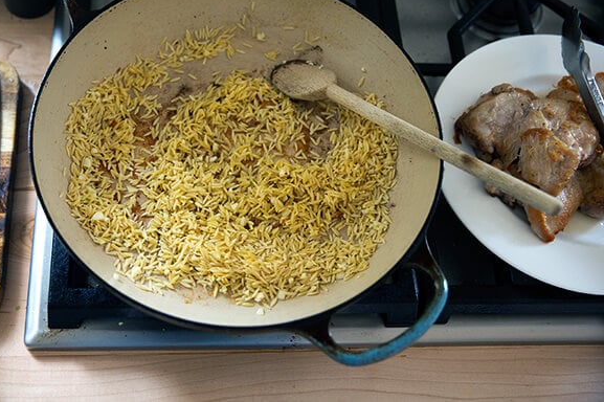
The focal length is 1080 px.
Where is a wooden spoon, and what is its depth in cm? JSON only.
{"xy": [327, 87], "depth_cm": 93.1}
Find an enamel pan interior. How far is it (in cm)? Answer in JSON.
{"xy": [271, 18], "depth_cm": 96.6}
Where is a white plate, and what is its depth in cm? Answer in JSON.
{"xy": [488, 210], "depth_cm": 89.2}
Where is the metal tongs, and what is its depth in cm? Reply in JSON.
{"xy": [581, 68], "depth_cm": 92.1}
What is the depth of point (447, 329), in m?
0.90
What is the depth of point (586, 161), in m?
0.91
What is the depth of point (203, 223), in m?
0.90
